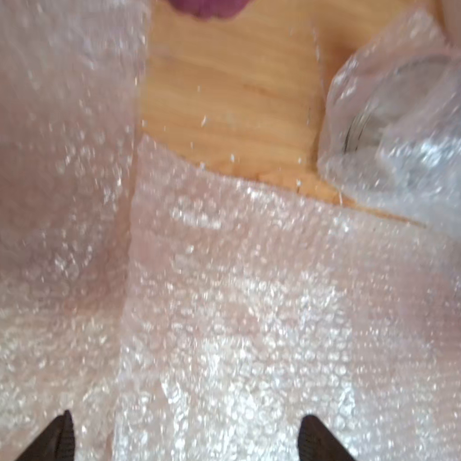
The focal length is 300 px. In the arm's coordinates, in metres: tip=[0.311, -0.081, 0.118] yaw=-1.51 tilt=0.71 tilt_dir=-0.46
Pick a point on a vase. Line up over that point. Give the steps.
Vase: pixel (378, 116)
Going straight down, the gripper lands at: (126, 368)
Gap right in the image ~ 0.169 m
Gap up in the image ~ 0.163 m
Image right, in the arm's axes = (cos(yaw), sin(yaw)) = (cos(-1.51), sin(-1.51)) = (0.061, -0.998)
Image up, in the arm's axes = (-sin(yaw), cos(yaw)) = (0.998, 0.061)
Move = gap right * image right + gap up * image up = 0.169 * (0.061, -0.998) + 0.163 * (0.998, 0.061) = (0.173, -0.159) m
Target = tip + move = (0.311, -0.081) + (0.173, -0.159) = (0.484, -0.240) m
Length of the move = sqrt(0.173**2 + (-0.159)**2) = 0.235 m
Lined up before the move (within 0.02 m)? 0.235 >= 0.02, so no
